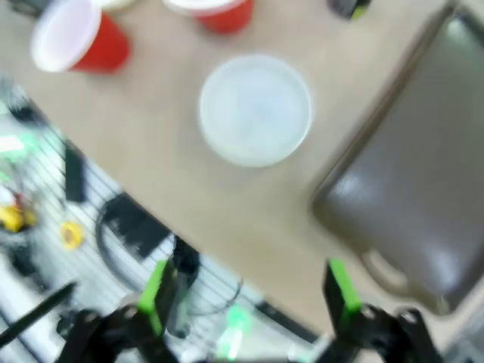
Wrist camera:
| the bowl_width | 5 inches. |
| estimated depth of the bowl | 12 inches. |
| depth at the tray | 11 inches. |
